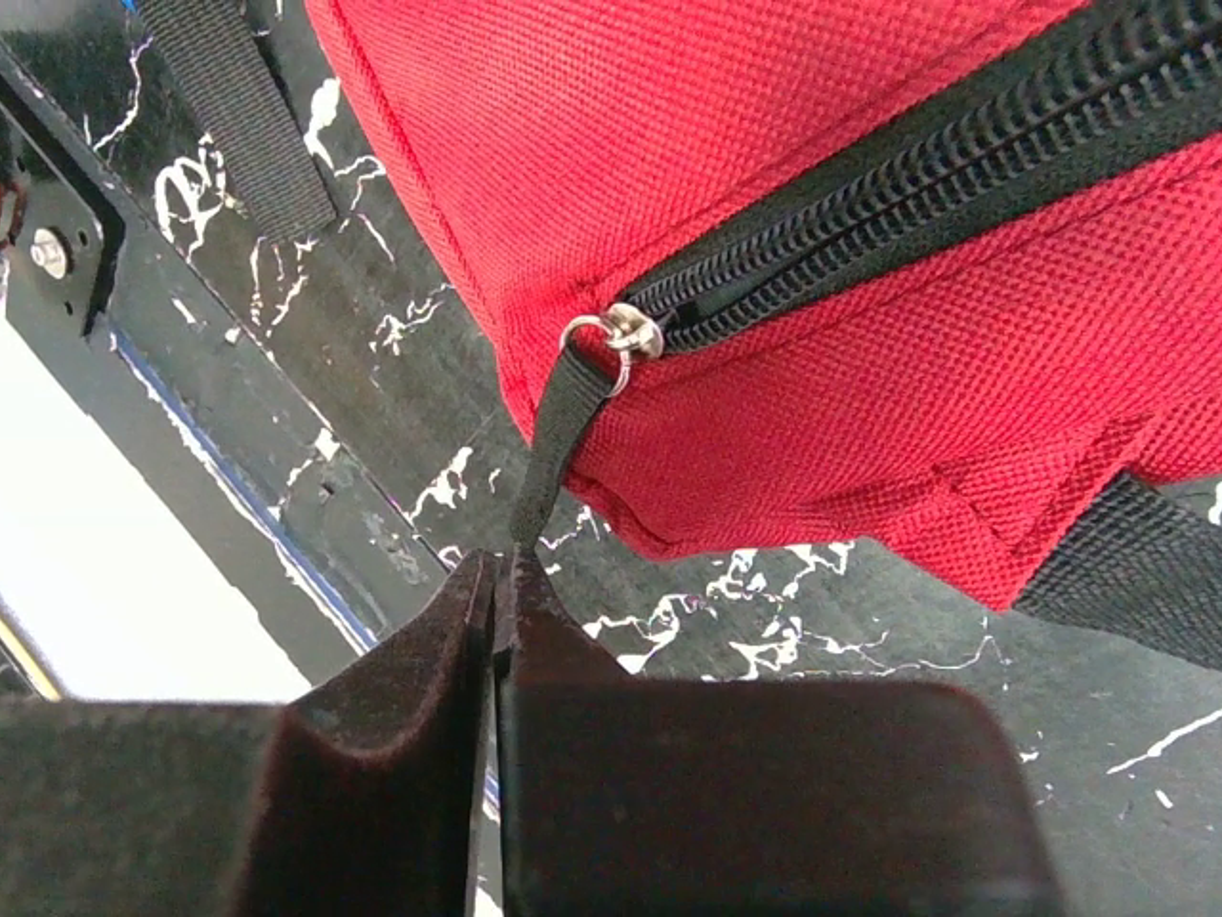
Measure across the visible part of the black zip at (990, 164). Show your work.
Physical size ~ 1.5 cm
Endpoints: (956, 85), (1013, 218)
Size in the image = sqrt((1013 - 956)**2 + (218 - 85)**2) = 145 px
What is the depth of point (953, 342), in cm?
9.7
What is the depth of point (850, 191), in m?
0.09
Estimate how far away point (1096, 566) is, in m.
0.11
